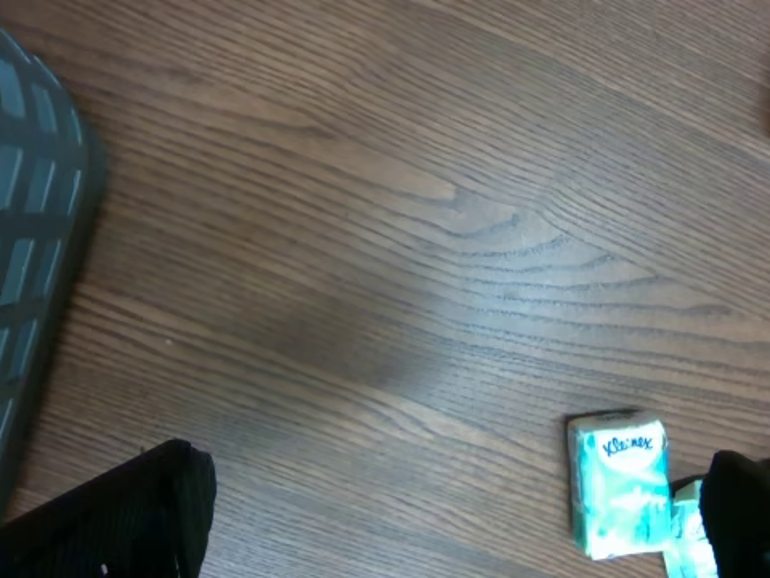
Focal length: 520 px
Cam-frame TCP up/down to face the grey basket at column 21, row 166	Up.
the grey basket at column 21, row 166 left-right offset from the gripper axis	Left: 0.15 metres.
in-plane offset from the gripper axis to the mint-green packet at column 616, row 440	Right: 0.09 metres, down: 0.13 metres.
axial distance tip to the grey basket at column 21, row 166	0.11 metres.
